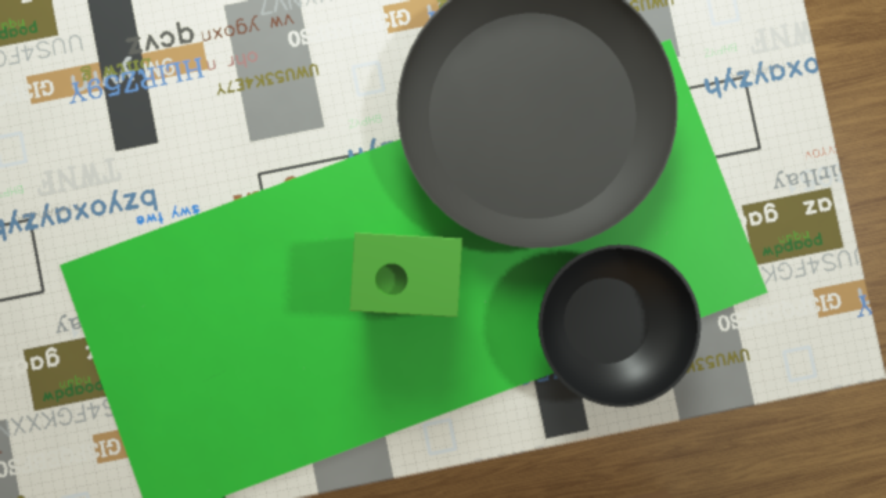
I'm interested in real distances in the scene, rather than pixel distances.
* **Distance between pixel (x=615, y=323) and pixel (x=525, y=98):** 186 millimetres
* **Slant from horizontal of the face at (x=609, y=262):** 45 degrees
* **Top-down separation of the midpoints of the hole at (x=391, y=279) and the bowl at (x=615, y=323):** 163 millimetres
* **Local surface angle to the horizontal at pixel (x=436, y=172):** 39 degrees
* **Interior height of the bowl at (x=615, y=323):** 31 millimetres
